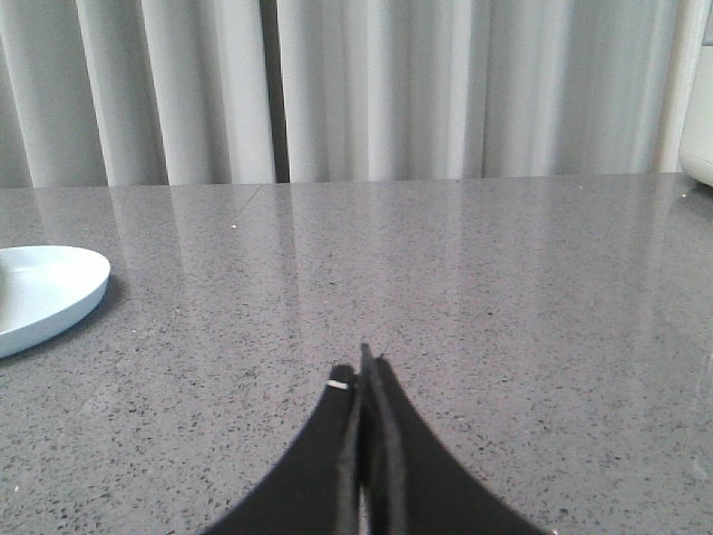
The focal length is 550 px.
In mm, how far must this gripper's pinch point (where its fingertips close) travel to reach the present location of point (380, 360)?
12

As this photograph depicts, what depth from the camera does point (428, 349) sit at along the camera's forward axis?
340mm

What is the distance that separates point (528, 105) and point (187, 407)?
0.62m

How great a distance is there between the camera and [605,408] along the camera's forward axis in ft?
0.92

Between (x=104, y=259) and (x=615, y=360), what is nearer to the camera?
(x=615, y=360)

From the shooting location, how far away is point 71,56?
29.61 inches

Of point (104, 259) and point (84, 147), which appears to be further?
point (84, 147)

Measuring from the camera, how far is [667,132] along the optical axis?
75.2cm

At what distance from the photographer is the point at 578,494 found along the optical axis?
22.8 cm

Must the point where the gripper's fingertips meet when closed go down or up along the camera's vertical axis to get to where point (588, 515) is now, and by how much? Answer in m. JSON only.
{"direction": "down", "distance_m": 0.071}

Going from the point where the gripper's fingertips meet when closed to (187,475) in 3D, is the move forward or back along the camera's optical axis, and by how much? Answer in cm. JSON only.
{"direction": "forward", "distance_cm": 12.8}

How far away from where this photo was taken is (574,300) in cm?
39.9

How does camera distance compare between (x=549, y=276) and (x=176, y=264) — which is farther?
(x=176, y=264)

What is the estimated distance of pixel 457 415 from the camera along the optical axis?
0.28 m

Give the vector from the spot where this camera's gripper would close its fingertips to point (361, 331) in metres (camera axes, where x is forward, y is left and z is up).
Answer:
(0.247, -0.003, -0.019)

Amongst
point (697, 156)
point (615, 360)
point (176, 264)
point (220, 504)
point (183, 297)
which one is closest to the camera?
point (220, 504)

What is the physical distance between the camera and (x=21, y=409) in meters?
0.29

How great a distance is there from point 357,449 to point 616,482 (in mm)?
198

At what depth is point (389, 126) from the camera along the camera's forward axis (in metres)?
0.74

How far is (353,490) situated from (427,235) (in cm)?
48.2

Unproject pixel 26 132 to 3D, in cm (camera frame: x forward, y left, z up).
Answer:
(76.9, 45.4, 17.0)

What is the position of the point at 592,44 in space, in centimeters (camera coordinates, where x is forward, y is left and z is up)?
(72.7, -31.4, 27.6)

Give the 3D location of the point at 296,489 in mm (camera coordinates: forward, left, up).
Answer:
(70, 7, -30)

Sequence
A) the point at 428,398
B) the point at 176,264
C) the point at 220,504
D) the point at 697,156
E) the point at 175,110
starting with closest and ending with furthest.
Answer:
the point at 220,504 < the point at 428,398 < the point at 176,264 < the point at 697,156 < the point at 175,110

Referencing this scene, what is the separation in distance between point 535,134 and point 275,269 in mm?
460

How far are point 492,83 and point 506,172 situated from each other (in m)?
0.12

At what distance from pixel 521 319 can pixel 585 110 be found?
49.5cm
